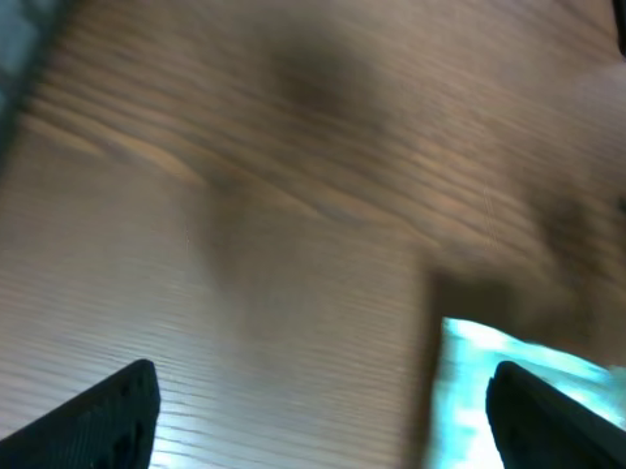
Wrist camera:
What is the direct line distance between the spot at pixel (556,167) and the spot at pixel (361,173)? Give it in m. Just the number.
0.16
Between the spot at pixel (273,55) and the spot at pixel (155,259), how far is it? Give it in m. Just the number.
0.15
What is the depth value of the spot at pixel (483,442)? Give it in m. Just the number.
0.27
